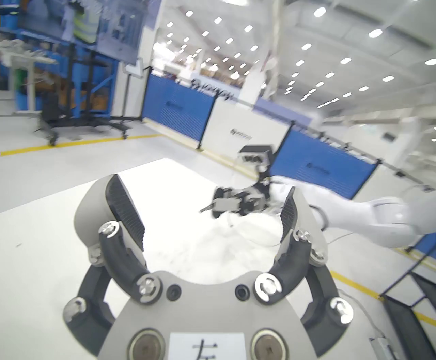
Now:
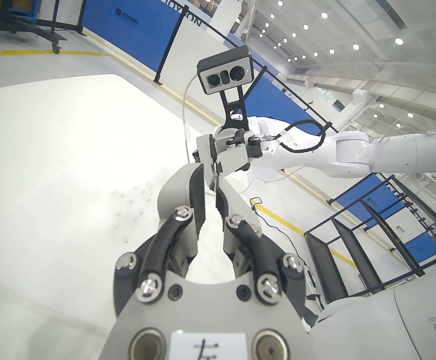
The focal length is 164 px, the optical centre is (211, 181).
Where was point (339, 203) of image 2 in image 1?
[420, 249]
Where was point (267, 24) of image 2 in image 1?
[292, 82]
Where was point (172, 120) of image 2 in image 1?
[208, 187]
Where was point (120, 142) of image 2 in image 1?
[166, 213]
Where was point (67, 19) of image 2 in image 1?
[132, 113]
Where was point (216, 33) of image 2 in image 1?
[245, 105]
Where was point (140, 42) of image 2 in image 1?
[186, 121]
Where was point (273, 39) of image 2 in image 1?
[299, 92]
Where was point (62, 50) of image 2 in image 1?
[128, 136]
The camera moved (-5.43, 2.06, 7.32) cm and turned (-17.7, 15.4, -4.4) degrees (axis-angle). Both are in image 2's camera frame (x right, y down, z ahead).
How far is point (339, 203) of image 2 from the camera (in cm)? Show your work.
Same point in image 1: (420, 249)
Lens distortion: too large to triangulate
Estimated depth ≈ 432.0 cm
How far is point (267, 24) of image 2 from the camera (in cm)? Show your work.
Same point in image 1: (292, 82)
Lens distortion: too large to triangulate
Estimated depth ≈ 558.0 cm
